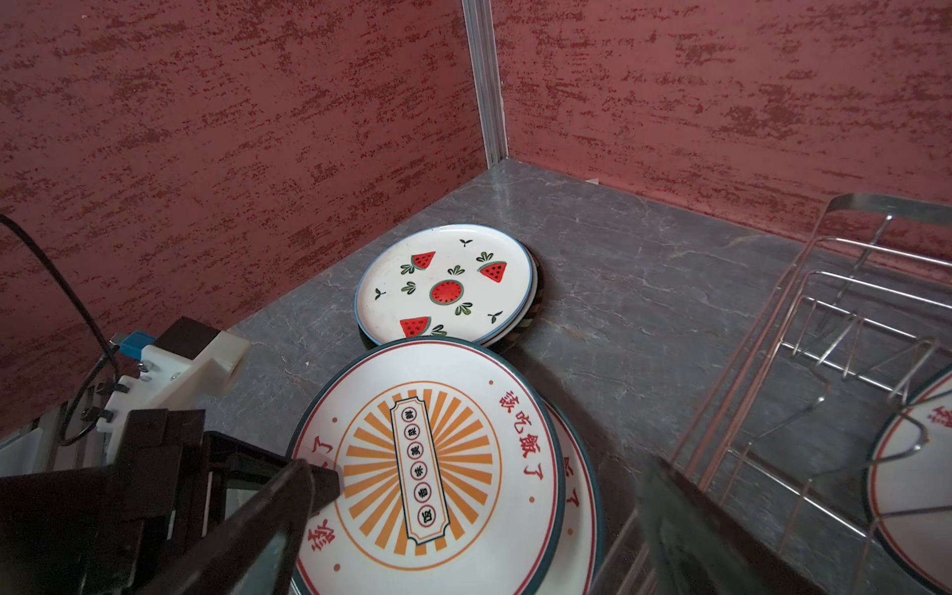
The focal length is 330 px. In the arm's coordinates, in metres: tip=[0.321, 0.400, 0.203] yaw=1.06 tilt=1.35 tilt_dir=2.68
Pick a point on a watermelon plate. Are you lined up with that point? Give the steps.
Watermelon plate: at (447, 283)
Spot straight below the gripper: below the picture
Error right in the picture: about -0.053 m
Error up in the picture: about 0.272 m
Picture right, in the arm's axes = (cos(yaw), sin(yaw)) = (cos(1.06), sin(1.06)) = (0.489, 0.872)
Picture up, in the arm's axes = (-sin(yaw), cos(yaw)) = (-0.872, 0.489)
Move = error right * picture right + error up * picture up = -0.053 * (0.489, 0.872) + 0.272 * (-0.872, 0.489) = (-0.263, 0.087) m
Target = tip + move = (0.321, 0.400) + (-0.263, 0.087) = (0.058, 0.487) m
Length of the move = sqrt((-0.263)^2 + 0.087^2) = 0.277 m
Lined up (within 0.02 m)? 0.277 >= 0.02, so no
